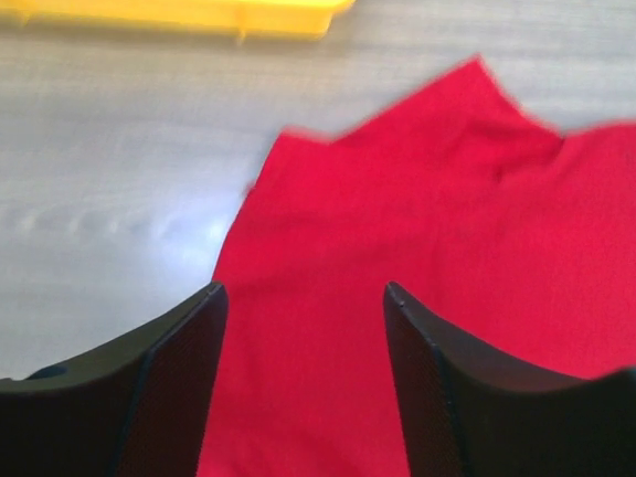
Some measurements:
Q: How far does the spot at <498, 279> lie from the point of view of this shot in cm?
A: The range from the camera to the spot at <498, 279> is 25.3 centimeters.
Q: How far off is the spot at <505, 83> from the spot at <275, 46> in cm?
A: The distance from the spot at <275, 46> to the spot at <505, 83> is 14.2 centimeters.
Q: what's the real distance the spot at <498, 279> to the spot at <201, 207>
Answer in cm.
A: From the spot at <498, 279> to the spot at <201, 207> it is 18.0 centimeters.
Q: If I drew a straight line from the spot at <309, 275> to the spot at <290, 338>, how long would it be in cm?
A: From the spot at <309, 275> to the spot at <290, 338> it is 3.7 centimeters.
Q: In this photo, does the spot at <505, 83> lie less than 33 centimeters from the point the shot was taken from?
A: Yes.
